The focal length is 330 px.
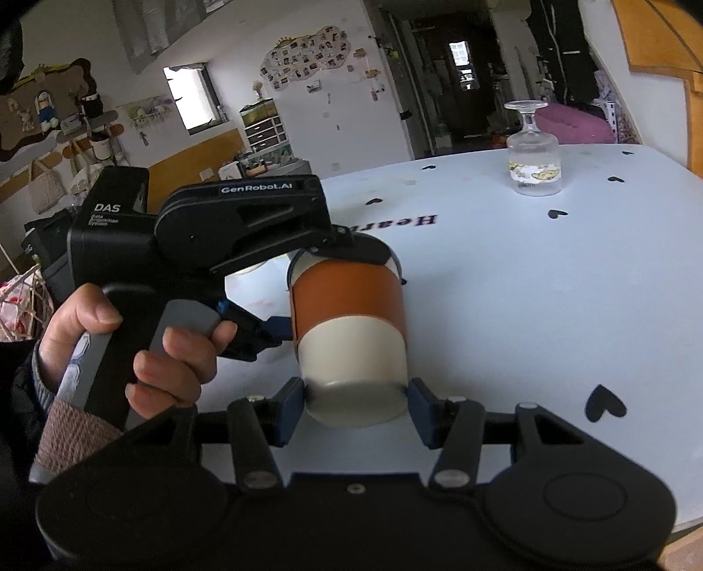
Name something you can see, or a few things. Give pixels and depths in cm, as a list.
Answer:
- brown sleeve [349, 303]: 14.3 cm

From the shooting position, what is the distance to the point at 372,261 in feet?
0.53

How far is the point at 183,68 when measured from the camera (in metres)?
2.22

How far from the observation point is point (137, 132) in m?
1.86

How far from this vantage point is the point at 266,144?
9.231ft

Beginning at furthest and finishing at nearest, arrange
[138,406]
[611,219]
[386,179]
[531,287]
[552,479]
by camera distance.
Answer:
1. [386,179]
2. [611,219]
3. [531,287]
4. [138,406]
5. [552,479]

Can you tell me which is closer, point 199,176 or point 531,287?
point 531,287

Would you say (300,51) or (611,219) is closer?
(611,219)

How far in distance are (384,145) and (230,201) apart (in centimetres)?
292.7

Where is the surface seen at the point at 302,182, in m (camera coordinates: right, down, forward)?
(-0.027, -0.059, 0.147)

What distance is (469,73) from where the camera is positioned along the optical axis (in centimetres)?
329.0

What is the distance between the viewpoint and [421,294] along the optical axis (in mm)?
273

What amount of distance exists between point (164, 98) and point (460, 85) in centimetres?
350.1

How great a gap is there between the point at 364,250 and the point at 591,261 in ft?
0.70

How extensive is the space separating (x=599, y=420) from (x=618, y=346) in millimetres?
60

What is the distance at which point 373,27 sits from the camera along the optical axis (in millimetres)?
2034

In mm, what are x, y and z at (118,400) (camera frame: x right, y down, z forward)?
(-103, 41, 109)

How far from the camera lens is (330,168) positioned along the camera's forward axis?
2.99 meters
